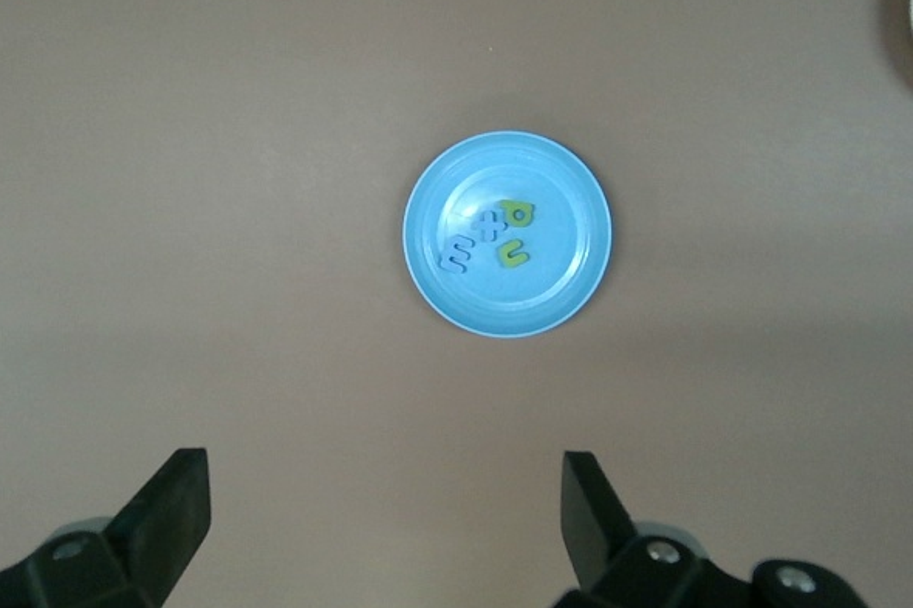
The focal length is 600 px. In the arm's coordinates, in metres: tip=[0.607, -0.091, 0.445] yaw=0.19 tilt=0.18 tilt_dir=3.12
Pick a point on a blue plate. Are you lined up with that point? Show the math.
Blue plate: pixel (543, 291)
Spot straight below the gripper: (493, 297)
Error right in the image ~ 0.050 m
Error up in the image ~ 0.006 m
Image right, in the arm's axes = (cos(yaw), sin(yaw)) = (cos(0.19), sin(0.19)) = (0.982, 0.189)
Image up, in the arm's axes = (-sin(yaw), cos(yaw)) = (-0.189, 0.982)
Move = error right * image right + error up * image up = 0.050 * (0.982, 0.189) + 0.006 * (-0.189, 0.982) = (0.048, 0.015) m
Goal = tip + move = (0.607, -0.091) + (0.048, 0.015) = (0.655, -0.076) m
Length of the move = sqrt(0.048**2 + 0.015**2) = 0.050 m
Lined up (within 0.02 m)? 0.050 >= 0.02, so no
